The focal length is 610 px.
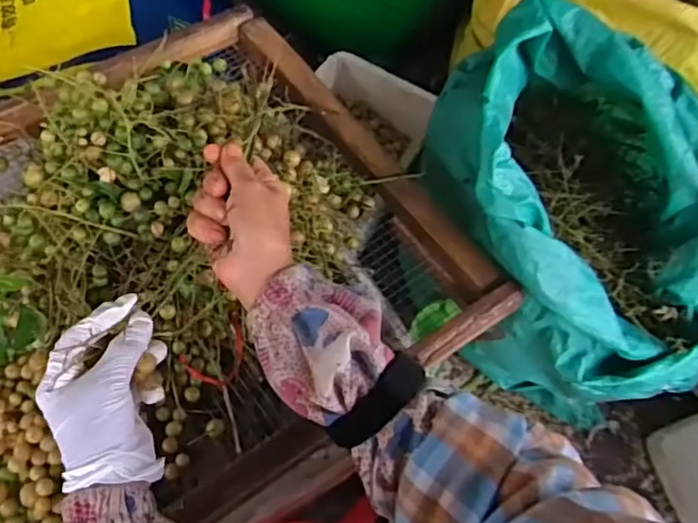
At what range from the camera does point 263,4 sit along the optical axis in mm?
1098

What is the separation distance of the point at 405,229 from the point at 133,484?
370 mm

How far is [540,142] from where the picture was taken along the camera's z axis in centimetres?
77.2

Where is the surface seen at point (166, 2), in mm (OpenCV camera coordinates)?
(-275, -390, 888)

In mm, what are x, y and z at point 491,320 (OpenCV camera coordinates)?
(127, 53, 579)

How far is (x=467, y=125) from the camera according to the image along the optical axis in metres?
0.59

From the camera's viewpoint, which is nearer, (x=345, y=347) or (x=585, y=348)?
(x=345, y=347)

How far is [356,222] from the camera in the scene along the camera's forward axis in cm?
85.3

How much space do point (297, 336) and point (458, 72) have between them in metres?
0.41

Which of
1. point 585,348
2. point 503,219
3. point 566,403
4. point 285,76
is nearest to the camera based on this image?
point 503,219

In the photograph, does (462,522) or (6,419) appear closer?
(462,522)

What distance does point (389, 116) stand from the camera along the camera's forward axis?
1017 millimetres

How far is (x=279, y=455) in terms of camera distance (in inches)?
19.33

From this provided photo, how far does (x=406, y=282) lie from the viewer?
868 millimetres

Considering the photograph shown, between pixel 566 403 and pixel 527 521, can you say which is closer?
pixel 527 521

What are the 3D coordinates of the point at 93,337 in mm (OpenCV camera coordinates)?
(-176, 53, 406)

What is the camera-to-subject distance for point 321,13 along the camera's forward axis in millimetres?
961

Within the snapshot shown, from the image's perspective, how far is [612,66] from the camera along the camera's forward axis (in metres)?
0.63

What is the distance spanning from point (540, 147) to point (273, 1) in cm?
56.8

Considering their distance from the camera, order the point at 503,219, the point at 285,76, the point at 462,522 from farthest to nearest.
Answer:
the point at 285,76, the point at 503,219, the point at 462,522

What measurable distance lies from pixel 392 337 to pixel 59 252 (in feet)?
1.03

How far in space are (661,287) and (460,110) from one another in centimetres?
27.7

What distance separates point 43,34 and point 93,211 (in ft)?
1.49
